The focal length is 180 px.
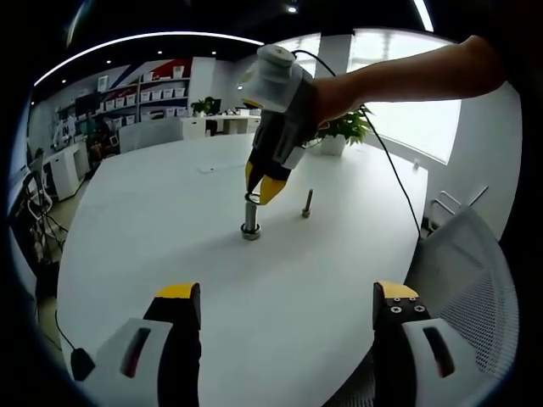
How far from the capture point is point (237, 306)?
0.188 meters

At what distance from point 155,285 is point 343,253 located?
0.982 ft

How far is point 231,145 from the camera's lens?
0.868 metres

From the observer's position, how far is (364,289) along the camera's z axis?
22.7 centimetres

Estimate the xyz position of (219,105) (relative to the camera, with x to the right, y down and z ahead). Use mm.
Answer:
(-1446, -2360, 3492)

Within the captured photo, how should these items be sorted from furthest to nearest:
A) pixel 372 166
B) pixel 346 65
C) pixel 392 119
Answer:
1. pixel 346 65
2. pixel 392 119
3. pixel 372 166

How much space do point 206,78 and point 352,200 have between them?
5.797 m

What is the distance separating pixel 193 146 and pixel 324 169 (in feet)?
2.161

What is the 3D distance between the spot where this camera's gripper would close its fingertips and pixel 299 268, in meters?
0.145

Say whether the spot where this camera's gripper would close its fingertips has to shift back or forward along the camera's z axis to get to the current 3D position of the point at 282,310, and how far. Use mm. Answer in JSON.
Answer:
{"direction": "forward", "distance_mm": 76}

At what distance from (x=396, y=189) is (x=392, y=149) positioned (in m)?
1.979

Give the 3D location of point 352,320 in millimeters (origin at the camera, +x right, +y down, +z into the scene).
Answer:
(90, 145, 182)

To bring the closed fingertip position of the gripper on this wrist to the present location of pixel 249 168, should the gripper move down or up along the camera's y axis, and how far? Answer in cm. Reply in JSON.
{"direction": "up", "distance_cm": 11.8}

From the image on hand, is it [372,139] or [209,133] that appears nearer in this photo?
[372,139]

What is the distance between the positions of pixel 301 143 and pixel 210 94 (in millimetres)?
5854

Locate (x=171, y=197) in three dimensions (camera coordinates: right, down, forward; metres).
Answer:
(-0.266, -0.025, 0.375)

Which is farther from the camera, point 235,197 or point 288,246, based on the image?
point 235,197

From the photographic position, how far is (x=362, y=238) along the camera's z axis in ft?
1.095

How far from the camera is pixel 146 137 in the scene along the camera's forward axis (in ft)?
2.622

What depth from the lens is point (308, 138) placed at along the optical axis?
0.204 metres

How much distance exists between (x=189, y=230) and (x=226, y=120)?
387.4cm

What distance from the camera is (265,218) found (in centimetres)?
35.5

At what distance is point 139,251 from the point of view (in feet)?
0.727

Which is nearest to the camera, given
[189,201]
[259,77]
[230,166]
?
[259,77]

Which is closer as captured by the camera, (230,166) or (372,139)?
(230,166)

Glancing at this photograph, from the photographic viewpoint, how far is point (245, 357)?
0.440 ft

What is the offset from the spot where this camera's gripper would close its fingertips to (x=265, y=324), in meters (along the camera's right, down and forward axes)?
(-0.023, 0.075, 0.058)
